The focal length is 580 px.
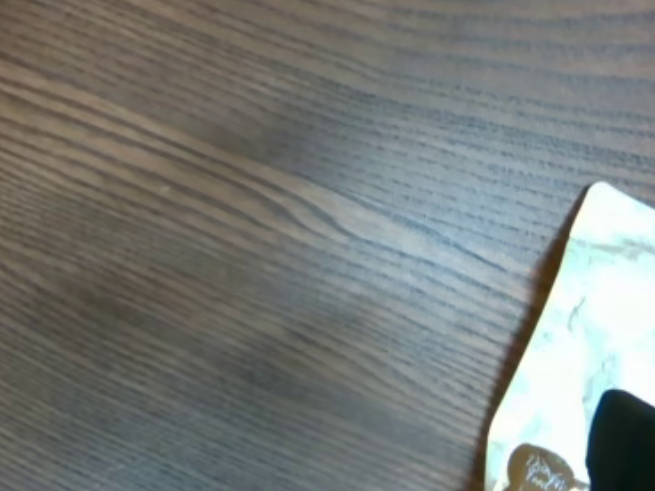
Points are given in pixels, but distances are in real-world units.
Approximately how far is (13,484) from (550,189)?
0.785 feet

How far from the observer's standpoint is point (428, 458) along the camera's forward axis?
22.8cm

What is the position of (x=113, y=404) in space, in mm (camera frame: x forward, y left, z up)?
(221, 84, -62)

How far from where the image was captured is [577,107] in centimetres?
23.3

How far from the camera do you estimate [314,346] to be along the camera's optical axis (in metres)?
0.226

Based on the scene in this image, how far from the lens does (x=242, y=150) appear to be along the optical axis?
22.5 cm

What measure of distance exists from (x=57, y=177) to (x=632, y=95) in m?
0.230

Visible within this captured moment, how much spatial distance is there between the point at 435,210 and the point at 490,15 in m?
0.082

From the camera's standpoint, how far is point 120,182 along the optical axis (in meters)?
0.222

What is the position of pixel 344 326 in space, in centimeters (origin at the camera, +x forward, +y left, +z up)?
(22.7, -0.6, -3.1)

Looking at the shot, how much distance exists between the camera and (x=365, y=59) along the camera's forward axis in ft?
0.750

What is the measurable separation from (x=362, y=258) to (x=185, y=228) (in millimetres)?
70

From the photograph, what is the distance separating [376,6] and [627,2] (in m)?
0.100

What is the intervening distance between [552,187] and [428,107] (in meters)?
0.058

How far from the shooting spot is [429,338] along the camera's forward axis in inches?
8.99

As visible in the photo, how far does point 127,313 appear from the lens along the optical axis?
22.2cm

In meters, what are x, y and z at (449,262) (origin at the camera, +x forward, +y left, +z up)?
(0.229, -0.047, -0.006)

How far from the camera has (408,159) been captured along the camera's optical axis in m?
0.229
